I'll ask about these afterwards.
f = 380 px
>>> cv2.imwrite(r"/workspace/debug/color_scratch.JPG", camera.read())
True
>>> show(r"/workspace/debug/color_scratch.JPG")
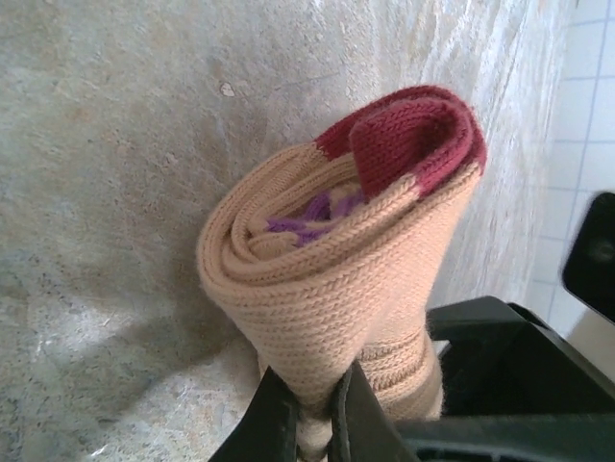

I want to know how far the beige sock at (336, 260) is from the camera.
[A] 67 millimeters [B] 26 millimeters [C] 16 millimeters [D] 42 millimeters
A

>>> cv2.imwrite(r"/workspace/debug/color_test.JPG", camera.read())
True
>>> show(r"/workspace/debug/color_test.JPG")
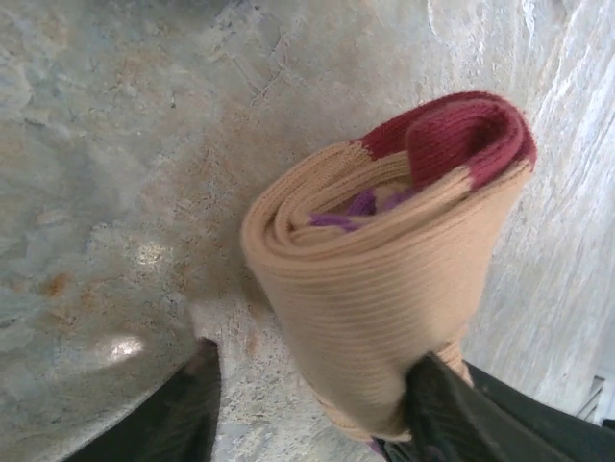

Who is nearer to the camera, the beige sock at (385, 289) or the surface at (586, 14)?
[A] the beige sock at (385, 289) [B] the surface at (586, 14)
A

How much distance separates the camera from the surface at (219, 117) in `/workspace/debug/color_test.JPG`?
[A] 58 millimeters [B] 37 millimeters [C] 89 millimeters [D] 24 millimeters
C

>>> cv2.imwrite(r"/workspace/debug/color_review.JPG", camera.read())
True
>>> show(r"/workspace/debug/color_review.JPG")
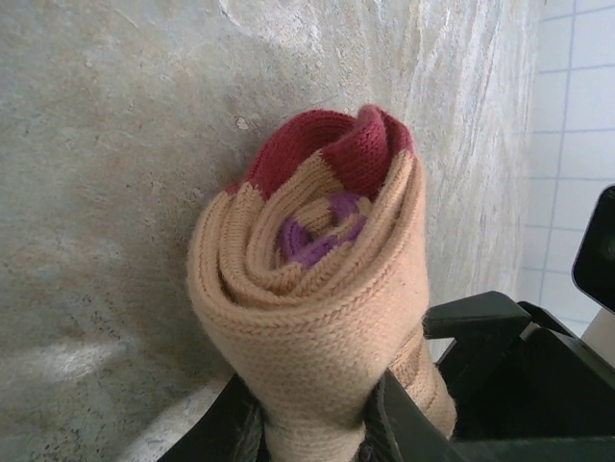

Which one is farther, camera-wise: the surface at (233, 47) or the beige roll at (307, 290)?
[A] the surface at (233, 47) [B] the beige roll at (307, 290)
A

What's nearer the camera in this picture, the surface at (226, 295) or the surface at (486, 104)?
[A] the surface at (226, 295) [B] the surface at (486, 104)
A

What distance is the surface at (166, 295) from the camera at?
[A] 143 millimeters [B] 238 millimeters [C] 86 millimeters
C

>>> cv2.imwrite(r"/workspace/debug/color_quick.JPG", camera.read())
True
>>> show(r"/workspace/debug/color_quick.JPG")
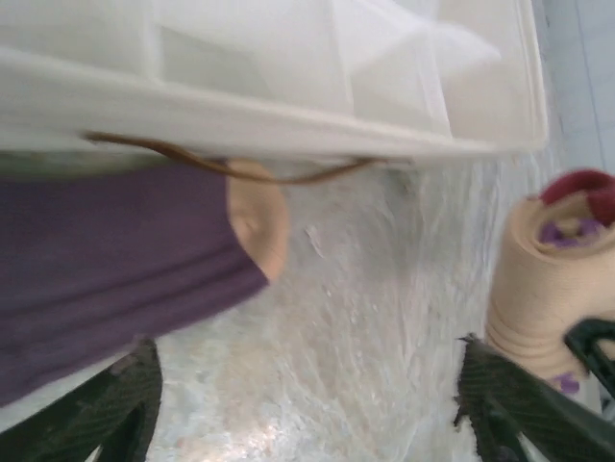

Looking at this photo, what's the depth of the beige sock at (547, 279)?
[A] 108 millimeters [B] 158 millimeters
B

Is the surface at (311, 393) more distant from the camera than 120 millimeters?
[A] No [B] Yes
B

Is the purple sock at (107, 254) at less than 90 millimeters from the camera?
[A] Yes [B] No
B

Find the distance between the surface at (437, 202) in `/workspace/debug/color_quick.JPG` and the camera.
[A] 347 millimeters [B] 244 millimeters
A

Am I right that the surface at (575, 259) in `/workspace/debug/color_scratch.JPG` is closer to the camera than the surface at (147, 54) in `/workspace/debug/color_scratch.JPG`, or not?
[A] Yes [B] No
B

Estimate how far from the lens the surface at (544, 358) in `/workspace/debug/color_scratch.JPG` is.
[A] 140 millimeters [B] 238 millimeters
A

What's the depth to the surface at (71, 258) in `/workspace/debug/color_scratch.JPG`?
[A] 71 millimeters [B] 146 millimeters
A

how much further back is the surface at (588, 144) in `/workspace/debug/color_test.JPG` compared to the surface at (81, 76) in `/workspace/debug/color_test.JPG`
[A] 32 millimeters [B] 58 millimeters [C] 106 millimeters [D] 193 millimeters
D

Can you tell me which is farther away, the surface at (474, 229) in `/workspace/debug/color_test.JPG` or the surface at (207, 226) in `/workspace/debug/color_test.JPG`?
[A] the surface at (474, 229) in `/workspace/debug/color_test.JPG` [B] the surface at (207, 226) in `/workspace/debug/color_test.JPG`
B

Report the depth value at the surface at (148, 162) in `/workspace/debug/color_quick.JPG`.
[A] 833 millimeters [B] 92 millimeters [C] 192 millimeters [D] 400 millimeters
C

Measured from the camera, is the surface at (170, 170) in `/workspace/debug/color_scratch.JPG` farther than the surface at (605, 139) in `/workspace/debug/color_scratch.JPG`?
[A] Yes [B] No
B

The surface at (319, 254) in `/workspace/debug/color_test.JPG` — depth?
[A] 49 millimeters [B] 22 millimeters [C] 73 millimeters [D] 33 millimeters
C

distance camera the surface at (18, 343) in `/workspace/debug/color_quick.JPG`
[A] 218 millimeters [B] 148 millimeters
B

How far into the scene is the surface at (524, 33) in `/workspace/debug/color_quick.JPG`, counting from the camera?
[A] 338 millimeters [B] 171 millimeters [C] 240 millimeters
C

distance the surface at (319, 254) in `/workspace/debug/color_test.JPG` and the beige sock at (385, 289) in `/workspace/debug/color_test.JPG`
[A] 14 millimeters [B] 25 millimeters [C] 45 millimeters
A

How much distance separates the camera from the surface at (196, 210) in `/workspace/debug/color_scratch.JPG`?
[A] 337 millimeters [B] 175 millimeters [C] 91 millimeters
C

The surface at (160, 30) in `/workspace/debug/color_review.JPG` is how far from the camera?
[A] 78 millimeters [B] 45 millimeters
A

